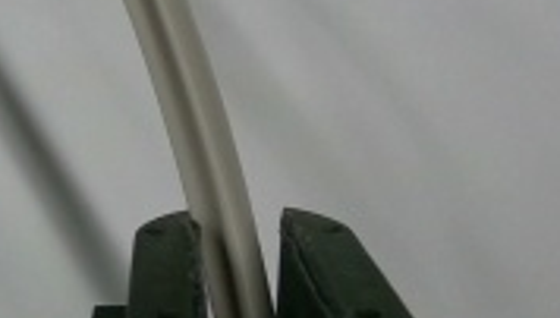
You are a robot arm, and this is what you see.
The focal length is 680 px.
Query: camera to point column 152, row 143 distance pls
Use cm. Return JSON.
Result: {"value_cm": 22.0}
Query: Estimate the distance from the camera to point column 331, row 284. Use cm. Return JSON.
Result: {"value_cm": 8.3}
Query: What distance separates point column 501, row 51 from the camera? Use cm. Return JSON.
Result: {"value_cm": 25.0}
Query: Point column 520, row 67 — depth? Use cm. Return JSON.
Result: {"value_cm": 24.7}
Query: At what distance from the camera does point column 498, row 212 appear? Use cm. Return JSON.
Result: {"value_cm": 22.2}
Query: If I'm looking through this camera, how far away is point column 328, row 174? Use cm. Return JSON.
Result: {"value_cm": 22.2}
Query: Could you estimate how far point column 319, row 149 is from the camera? Use cm. Return JSON.
Result: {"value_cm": 22.6}
Query: Let me check the distance from point column 152, row 143 to point column 331, row 284. Use cm. Return JSON.
Result: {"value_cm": 14.7}
